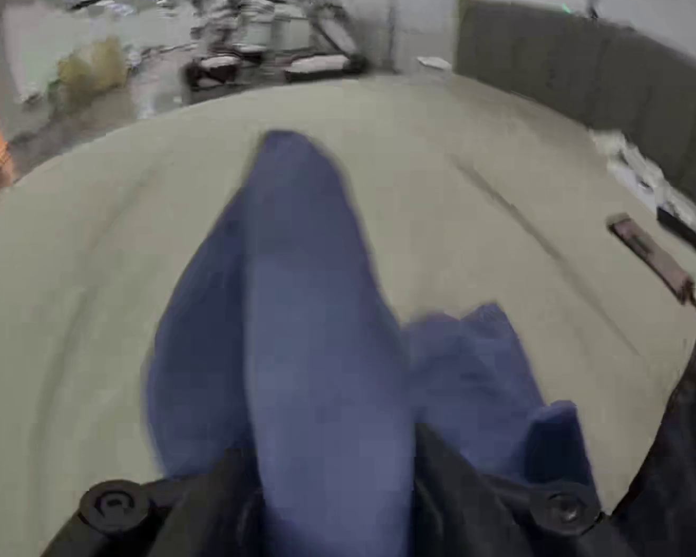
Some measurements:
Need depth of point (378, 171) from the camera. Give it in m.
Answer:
0.397
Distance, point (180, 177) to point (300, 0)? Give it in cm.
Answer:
217.0
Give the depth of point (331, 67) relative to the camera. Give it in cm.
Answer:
196.2
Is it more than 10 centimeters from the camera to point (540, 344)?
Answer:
Yes
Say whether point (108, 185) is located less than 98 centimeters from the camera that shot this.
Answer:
Yes
